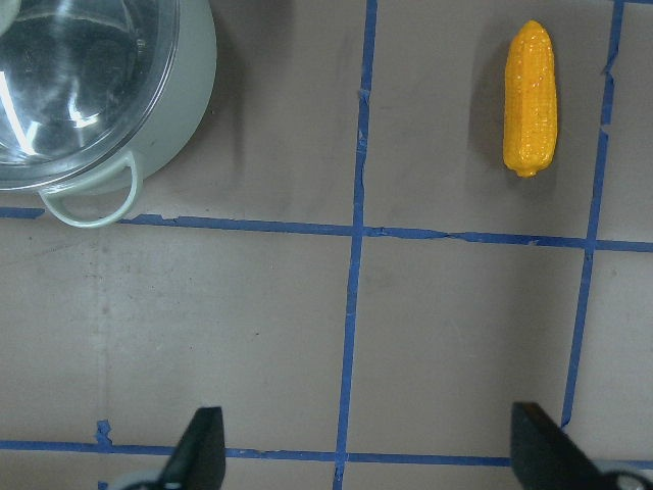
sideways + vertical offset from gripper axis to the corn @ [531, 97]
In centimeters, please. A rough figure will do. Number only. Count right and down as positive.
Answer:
(16, -16)
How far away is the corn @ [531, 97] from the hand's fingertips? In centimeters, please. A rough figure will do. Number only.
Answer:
35
